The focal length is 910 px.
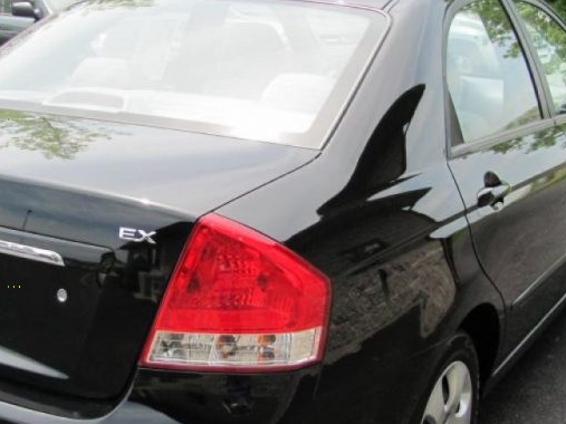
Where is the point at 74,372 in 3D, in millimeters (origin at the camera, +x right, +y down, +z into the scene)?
(-482, 370, 2076)

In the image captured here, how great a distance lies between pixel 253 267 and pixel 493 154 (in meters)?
1.32

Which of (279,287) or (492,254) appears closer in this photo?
(279,287)

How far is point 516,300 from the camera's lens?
315cm

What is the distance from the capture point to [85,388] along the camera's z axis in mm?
2064

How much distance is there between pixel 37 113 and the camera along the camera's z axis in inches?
106

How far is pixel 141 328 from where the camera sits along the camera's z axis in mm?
2014

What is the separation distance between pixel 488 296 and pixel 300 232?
984 millimetres

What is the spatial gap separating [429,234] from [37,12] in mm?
9328

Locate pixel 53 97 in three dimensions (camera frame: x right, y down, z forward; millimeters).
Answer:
(-727, -362, 2854)

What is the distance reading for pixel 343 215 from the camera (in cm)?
223

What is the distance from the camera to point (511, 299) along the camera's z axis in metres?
3.09

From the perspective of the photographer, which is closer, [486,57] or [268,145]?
[268,145]

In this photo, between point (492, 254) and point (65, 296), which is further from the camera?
point (492, 254)

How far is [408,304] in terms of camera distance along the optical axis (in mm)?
2377

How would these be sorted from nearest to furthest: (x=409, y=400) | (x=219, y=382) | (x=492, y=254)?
(x=219, y=382) → (x=409, y=400) → (x=492, y=254)

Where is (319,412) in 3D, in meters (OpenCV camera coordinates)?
(0.08, 0.46, 2.08)

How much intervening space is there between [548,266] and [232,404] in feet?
6.27

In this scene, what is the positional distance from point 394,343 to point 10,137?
1164 millimetres

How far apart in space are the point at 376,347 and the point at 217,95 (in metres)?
0.96

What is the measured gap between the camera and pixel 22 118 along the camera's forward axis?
2.64m

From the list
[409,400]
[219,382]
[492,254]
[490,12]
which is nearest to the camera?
[219,382]

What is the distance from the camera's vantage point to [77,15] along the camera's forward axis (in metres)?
3.42
